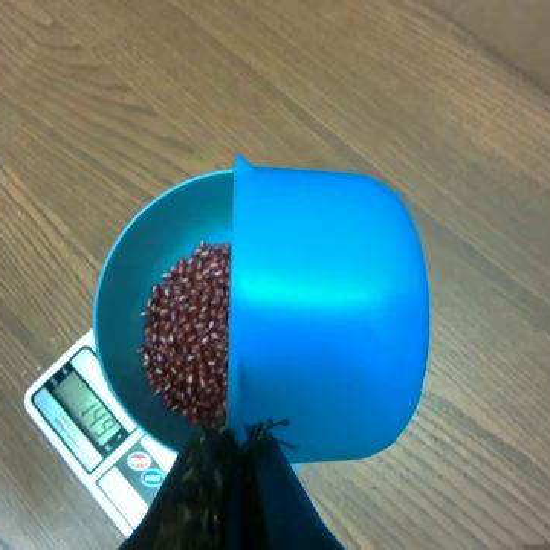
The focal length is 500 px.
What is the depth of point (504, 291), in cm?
37.5
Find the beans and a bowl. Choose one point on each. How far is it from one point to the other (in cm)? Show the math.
Beans: at (188, 344), depth ≈ 30.7 cm
Bowl: at (127, 283), depth ≈ 29.9 cm
Gap in the image plane ≈ 5.2 cm
Depth gap = 30.7 − 29.9 = 0.8 cm
Distance = √(gap in the image plane² + depth gap²) = √(5.2² + 0.8²) = 5.3 cm
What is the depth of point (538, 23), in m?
0.389
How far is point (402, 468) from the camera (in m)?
0.341
